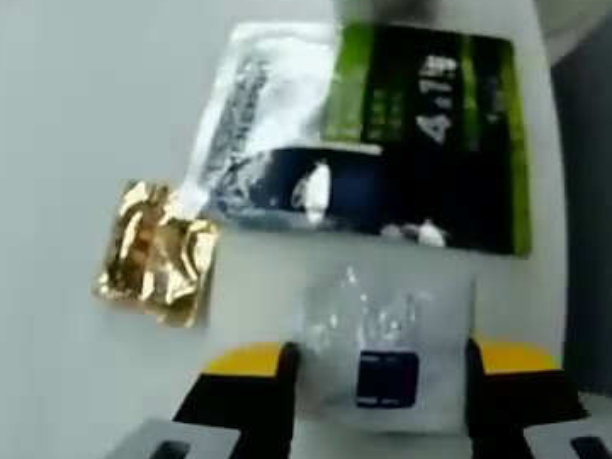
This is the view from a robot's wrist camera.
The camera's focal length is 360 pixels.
Query: So how far away from us is the surface at (544, 317) in this picture?
Result: 12.2 cm
Query: Estimate the camera's range to the surface at (118, 339).
Result: 15.6 cm
Query: Tell me the distance from the viewpoint to the surface at (473, 123).
Result: 14.5 cm
Query: closer one? the surface at (558, 356) / the surface at (160, 201)
Result: The surface at (558, 356)
Query: Depth of the surface at (543, 39) from the viewer?
Result: 15.2 cm
Query: What is the true 3D distance from the surface at (169, 106) to the surface at (118, 339)?
Result: 12.5 cm
